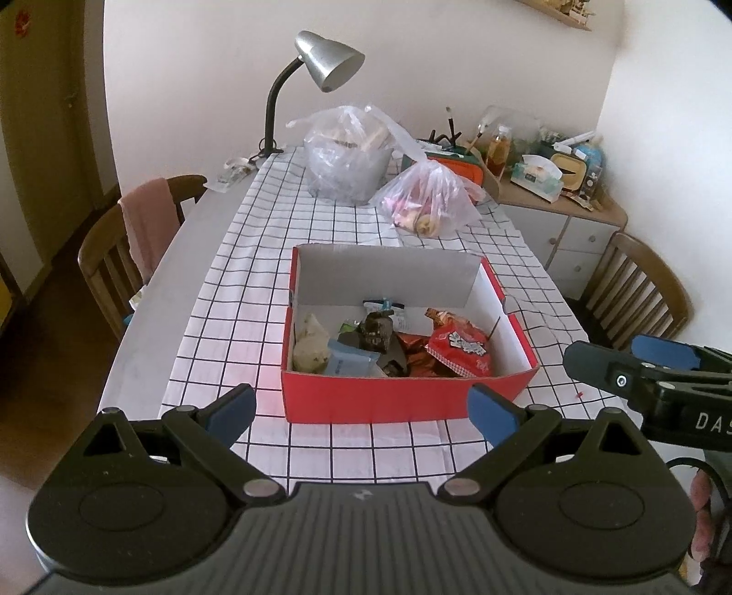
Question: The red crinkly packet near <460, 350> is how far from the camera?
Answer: Depth: 388mm.

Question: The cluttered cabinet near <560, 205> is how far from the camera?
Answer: Depth: 939mm.

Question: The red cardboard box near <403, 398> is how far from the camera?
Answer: Depth: 339mm.

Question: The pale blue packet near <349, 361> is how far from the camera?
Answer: Depth: 375mm.

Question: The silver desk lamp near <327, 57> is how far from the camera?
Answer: Depth: 620mm.

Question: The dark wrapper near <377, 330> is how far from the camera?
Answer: Depth: 418mm.

